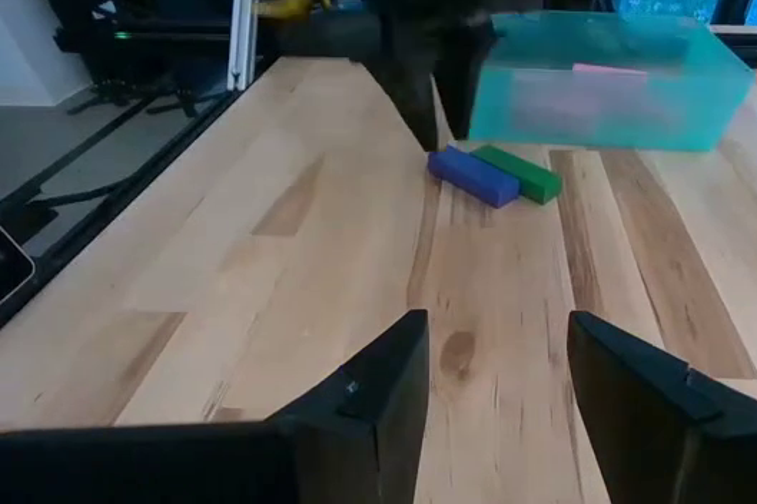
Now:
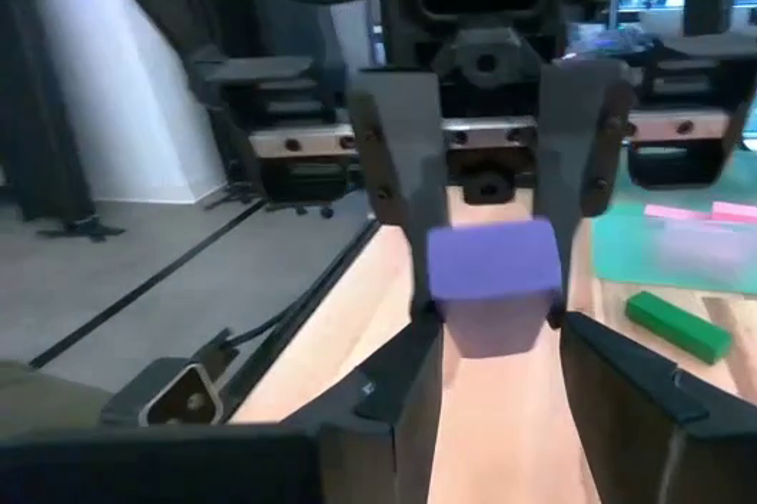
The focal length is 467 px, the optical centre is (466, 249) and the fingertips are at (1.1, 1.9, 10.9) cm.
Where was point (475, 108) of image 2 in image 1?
out of view
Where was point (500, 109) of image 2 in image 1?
out of view
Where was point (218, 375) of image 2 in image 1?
[28, 233]
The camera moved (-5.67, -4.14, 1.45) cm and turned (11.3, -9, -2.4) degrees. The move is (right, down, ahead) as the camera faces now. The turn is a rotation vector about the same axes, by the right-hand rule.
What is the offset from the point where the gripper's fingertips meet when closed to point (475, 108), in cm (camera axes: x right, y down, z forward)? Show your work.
Match in image 1: out of view, so can't triangulate
Depth by eye ≈ 16.2 cm
Right of the camera = (x - centre x) × depth / focal length = (475 - 466) × 16.2 / 467 = 0.3 cm
Down from the camera = (y - centre y) × depth / focal length = (108 - 249) × 16.2 / 467 = -4.9 cm
Offset = (right, down, depth) - fingertips = (0.3, -4.9, 16.2) - (1.1, 1.9, 10.9) = (-0.8, -6.8, 5.3) cm
Between the fingers? no
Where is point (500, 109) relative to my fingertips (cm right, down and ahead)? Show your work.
Match in image 1: out of view, so can't triangulate
Depth by eye ≈ 16.2 cm
Right of the camera = (x - centre x) × depth / focal length = (500 - 466) × 16.2 / 467 = 1.2 cm
Down from the camera = (y - centre y) × depth / focal length = (109 - 249) × 16.2 / 467 = -4.9 cm
Offset = (right, down, depth) - fingertips = (1.2, -4.9, 16.2) - (1.1, 1.9, 10.9) = (0.1, -6.8, 5.3) cm
Between the fingers? no
